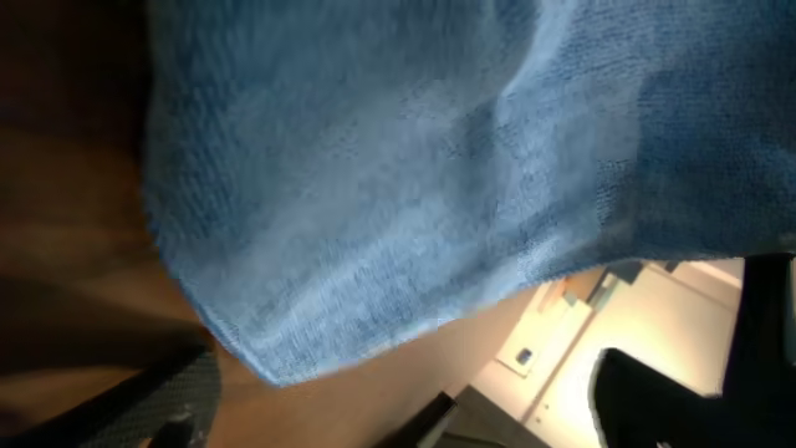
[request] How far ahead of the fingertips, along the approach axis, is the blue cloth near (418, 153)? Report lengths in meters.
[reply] 0.023 m
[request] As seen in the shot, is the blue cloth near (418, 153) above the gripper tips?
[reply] yes
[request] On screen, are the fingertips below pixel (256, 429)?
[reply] no
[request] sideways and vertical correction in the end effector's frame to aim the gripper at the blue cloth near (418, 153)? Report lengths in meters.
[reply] right by 0.005 m / up by 0.045 m
